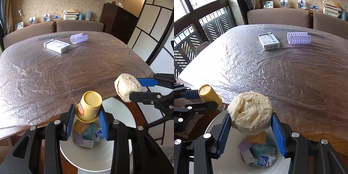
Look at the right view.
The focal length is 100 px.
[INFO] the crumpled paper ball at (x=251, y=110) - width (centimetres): 4.7
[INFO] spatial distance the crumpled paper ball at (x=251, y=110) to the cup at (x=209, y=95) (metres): 0.081
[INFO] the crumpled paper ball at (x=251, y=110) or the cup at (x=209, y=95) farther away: cup
